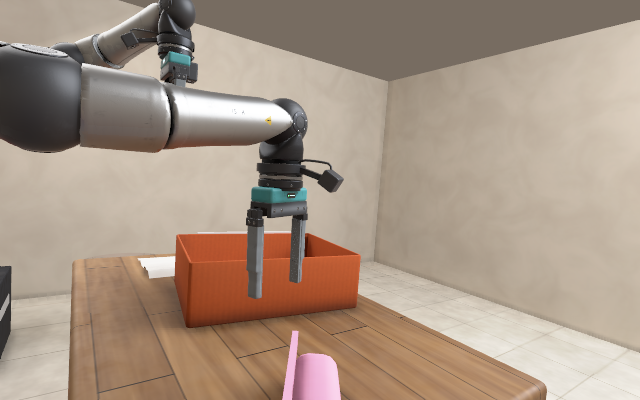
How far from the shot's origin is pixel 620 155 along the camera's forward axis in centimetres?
263.3

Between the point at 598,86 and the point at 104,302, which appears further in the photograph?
the point at 598,86

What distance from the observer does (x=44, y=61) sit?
10.94 inches

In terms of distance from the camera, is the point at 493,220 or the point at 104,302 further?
the point at 493,220

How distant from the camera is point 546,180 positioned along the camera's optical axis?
119.82 inches

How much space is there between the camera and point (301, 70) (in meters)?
3.864

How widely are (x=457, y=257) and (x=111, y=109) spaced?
386.4 cm

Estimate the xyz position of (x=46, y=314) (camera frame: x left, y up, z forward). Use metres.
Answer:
(1.909, -0.799, 2.450)

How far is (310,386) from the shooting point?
395mm

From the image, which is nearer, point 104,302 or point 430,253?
point 104,302

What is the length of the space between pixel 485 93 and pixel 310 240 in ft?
10.655

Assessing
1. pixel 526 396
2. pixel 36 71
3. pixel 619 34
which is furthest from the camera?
pixel 619 34

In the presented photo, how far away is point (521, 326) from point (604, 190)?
4.076ft

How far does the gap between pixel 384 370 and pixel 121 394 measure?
35.8cm

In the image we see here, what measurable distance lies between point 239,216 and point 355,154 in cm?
167.8

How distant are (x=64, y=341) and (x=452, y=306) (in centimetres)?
295.9

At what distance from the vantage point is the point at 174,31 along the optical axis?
0.666m

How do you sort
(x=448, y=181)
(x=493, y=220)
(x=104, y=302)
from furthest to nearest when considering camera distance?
1. (x=448, y=181)
2. (x=493, y=220)
3. (x=104, y=302)

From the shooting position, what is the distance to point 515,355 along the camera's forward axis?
234.4 centimetres

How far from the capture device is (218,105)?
38.2 cm

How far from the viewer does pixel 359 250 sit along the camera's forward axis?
4.611 metres

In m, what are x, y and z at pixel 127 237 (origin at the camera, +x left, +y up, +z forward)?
(1.671, -0.326, 3.048)

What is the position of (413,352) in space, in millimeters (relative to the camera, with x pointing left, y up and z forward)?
(-159, -259, 596)
